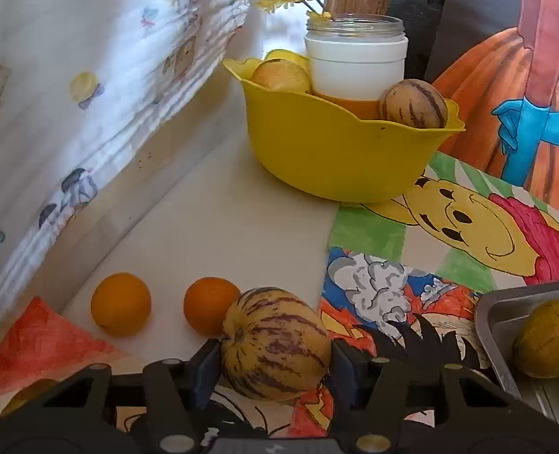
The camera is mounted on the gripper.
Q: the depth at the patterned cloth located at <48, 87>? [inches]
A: Maybe 4.2 inches.
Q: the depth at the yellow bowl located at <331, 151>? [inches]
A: Maybe 9.3 inches.
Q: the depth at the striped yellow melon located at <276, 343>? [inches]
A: Maybe 4.9 inches.
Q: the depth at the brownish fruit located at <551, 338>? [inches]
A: Maybe 6.0 inches.
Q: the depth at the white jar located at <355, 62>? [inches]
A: Maybe 8.7 inches.
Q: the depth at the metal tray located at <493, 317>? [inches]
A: Maybe 8.1 inches.
